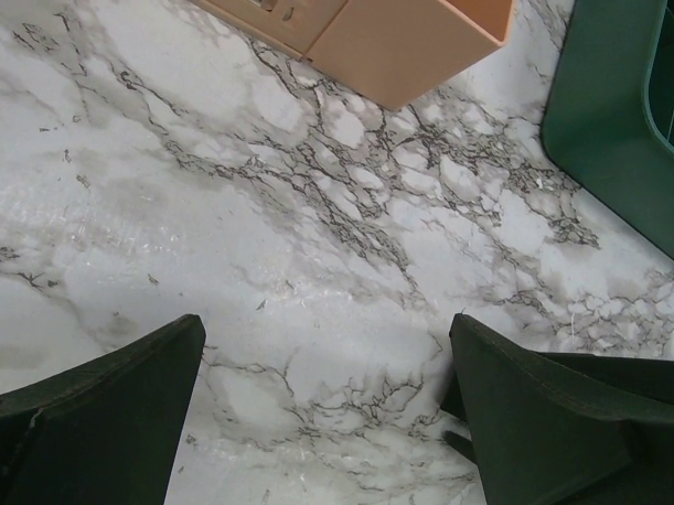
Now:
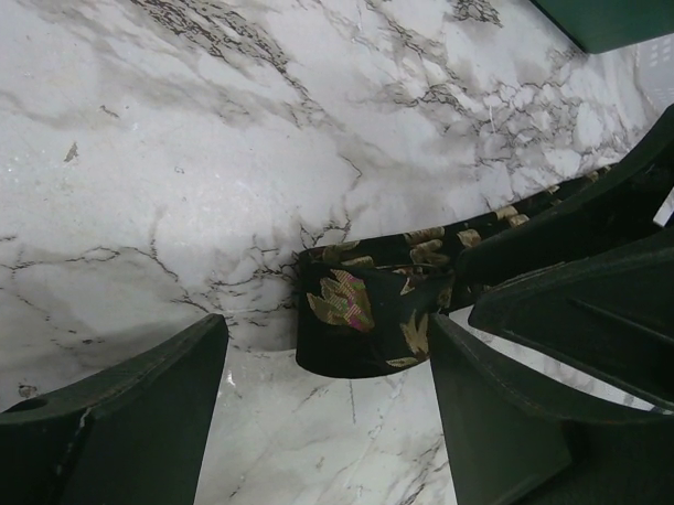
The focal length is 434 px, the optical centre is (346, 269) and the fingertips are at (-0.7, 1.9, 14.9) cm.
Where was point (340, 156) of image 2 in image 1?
[429, 333]
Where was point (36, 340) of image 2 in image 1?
[206, 410]
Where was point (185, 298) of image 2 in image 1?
[293, 409]
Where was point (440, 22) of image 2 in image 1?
[540, 243]
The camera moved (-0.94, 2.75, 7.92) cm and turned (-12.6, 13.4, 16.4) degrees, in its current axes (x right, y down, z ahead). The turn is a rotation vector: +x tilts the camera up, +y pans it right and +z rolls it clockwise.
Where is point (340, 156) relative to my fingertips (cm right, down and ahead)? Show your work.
Same point in image 1: (429, 333)
Lens distortion: small
Without the rotation = (429, 333) rotated by (12.6, -13.4, -16.4) degrees = (328, 227)
Disparity in y = 227 - 156 = 71 px
Pixels from centre = 227 - 269 = -42 px
Depth = (focal length * move down - pixels from centre * move ahead) / disparity = (434 * 2.75 - (-42) * 7.92) / 71 = (1193.5 - (-332.64)) / 71 = 1526.14 / 71 = 21.5 cm
Right of the camera = (x - centre x) * depth / focal length = (340 - 346) * 21.5 / 434 = -0.3 cm
Down from the camera = (y - centre y) * depth / focal length = (156 - 269) * 21.5 / 434 = -5.6 cm
Offset = (right, down, depth) - fingertips = (-0.3, -5.6, 21.5) - (-0.7, 1.9, 14.9) = (0.4, -7.5, 6.6) cm
Between the fingers? no
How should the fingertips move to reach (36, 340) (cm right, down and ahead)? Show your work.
Same point in image 1: (206, 410)
Lens distortion: small
Without the rotation = (206, 410) rotated by (12.6, -13.4, -16.4) degrees = (132, 369)
Disparity in x = 132 - 36 = 96 px
Pixels from centre = 132 - 346 = -214 px
Depth = (focal length * move right - pixels from centre * move ahead) / disparity = (434 * (-0.94) - (-214) * 7.92) / 96 = (-407.96 - (-1694.88)) / 96 = 1286.92 / 96 = 13.4 cm
Right of the camera = (x - centre x) * depth / focal length = (36 - 346) * 13.4 / 434 = -9.6 cm
Down from the camera = (y - centre y) * depth / focal length = (340 - 269) * 13.4 / 434 = 2.2 cm
Offset = (right, down, depth) - fingertips = (-9.6, 2.2, 13.4) - (-0.7, 1.9, 14.9) = (-8.9, 0.3, -1.5) cm
Between the fingers? no
